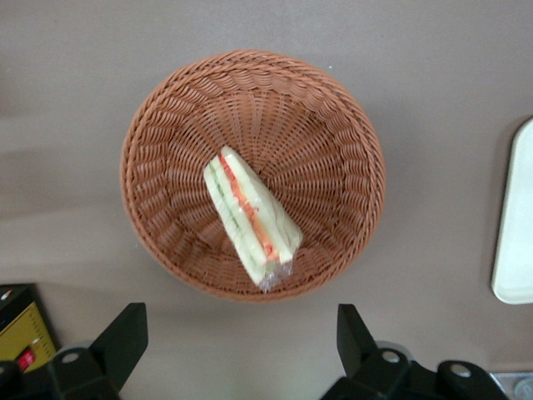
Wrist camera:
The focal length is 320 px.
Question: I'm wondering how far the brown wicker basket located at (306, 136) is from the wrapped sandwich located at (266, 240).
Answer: 13.5 cm.

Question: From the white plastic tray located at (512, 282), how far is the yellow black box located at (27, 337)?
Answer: 69.4 cm.

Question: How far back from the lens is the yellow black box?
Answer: 46.0 cm.

